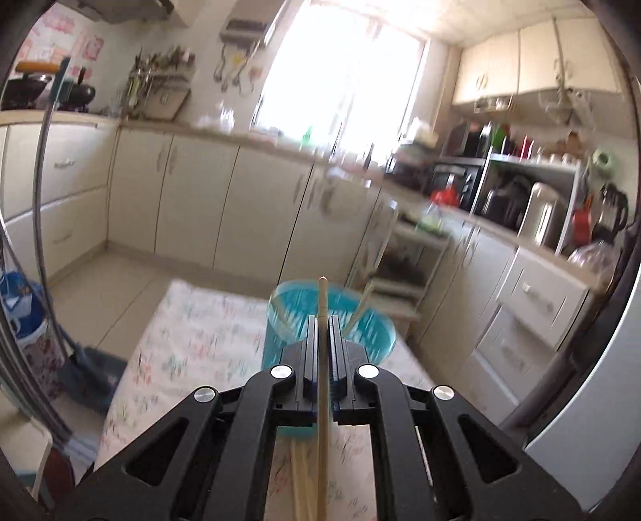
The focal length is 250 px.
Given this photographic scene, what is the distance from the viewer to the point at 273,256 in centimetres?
130.2

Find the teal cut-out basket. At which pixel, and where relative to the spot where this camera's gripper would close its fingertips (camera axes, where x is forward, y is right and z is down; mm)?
(361,329), offset (152, 50, 46)

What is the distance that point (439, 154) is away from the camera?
1.630 m

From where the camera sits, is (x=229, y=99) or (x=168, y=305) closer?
(x=168, y=305)

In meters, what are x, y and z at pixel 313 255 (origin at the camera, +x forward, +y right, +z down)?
(1.326, -0.030, -0.030)

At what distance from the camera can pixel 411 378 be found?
40.7 centimetres

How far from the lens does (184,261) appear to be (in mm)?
1237

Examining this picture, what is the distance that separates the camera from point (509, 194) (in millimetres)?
1025

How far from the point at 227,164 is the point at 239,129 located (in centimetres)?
61.3

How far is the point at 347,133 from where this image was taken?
5.504ft

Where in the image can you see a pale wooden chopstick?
[323, 297]

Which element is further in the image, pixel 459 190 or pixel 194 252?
pixel 459 190

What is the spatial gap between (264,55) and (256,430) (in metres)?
1.982

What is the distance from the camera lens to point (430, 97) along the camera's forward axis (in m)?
1.545

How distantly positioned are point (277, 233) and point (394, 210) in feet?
1.940

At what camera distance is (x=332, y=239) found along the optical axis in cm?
130.4

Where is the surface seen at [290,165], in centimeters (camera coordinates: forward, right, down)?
(113.7, -14.0, -46.1)

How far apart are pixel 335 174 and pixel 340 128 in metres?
0.780

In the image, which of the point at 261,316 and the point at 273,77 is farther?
the point at 273,77
